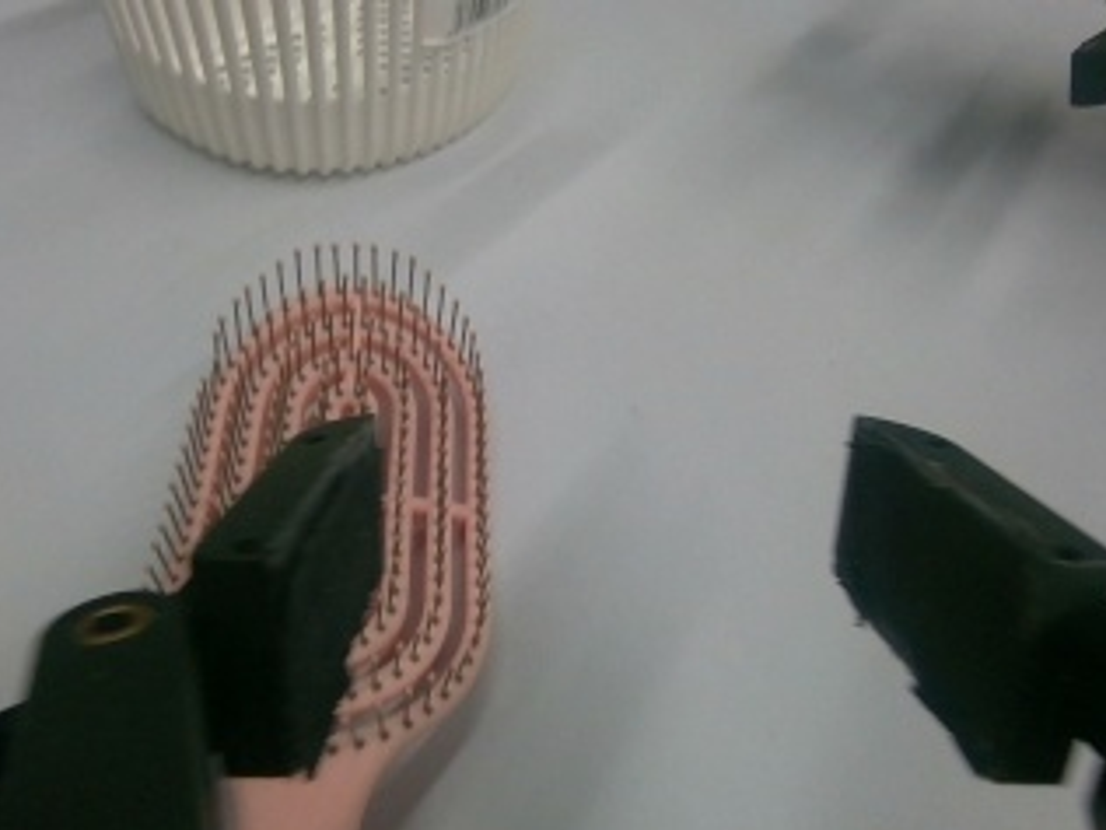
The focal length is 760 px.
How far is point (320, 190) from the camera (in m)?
0.258
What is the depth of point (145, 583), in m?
0.174
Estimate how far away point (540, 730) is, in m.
0.171
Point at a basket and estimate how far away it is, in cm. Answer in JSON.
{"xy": [313, 82], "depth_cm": 22.4}
